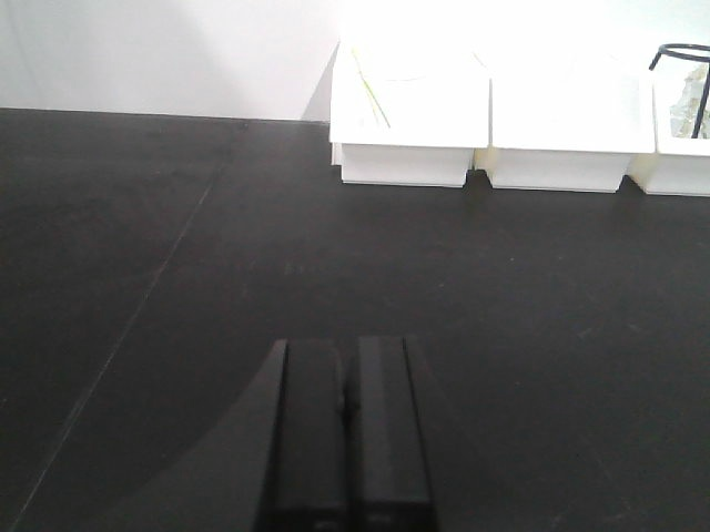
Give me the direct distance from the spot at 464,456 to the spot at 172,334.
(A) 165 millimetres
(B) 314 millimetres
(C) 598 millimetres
B
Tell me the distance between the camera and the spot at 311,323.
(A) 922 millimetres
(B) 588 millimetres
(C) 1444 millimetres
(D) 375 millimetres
D
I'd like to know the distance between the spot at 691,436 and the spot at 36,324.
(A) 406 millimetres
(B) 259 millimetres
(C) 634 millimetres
A
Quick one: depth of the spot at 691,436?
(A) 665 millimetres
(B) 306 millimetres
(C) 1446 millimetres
B
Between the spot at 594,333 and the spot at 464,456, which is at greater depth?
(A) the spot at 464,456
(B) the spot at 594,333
B
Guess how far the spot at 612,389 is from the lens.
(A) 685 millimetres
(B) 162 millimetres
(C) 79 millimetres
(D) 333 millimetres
D
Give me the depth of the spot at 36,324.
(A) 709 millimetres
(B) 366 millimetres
B
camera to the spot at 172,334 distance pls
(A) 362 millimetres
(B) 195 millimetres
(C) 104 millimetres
A
